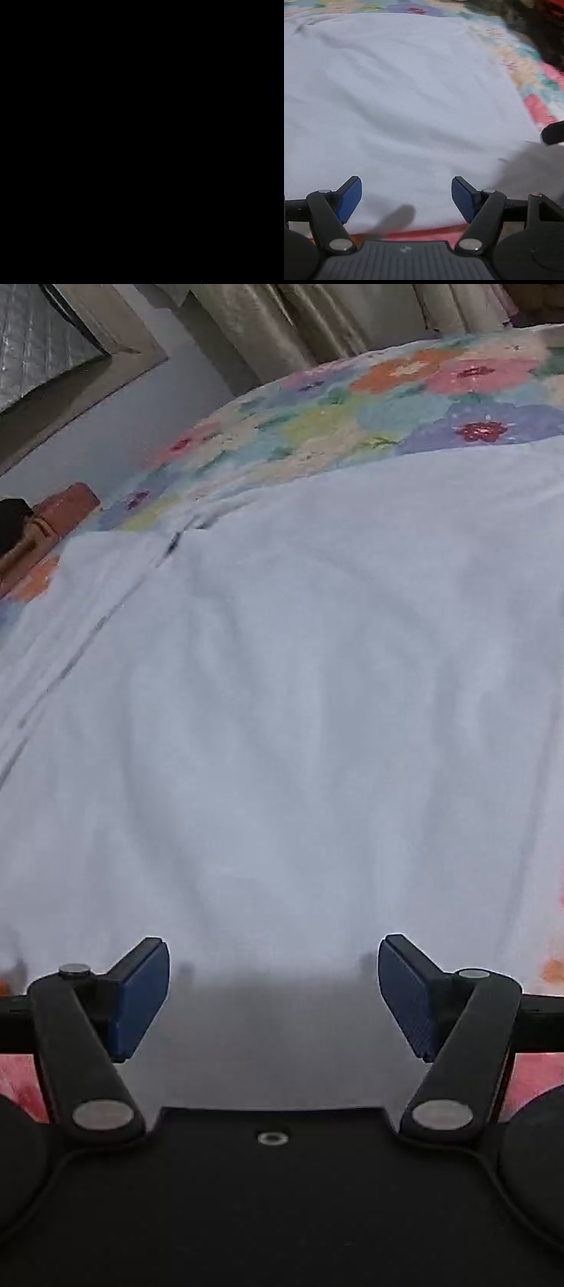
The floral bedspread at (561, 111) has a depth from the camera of 14.7 in.
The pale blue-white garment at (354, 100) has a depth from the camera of 11.3 in.
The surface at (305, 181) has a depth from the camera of 8.1 in.
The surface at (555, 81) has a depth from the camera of 17.2 in.
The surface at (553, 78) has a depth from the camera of 17.5 in.
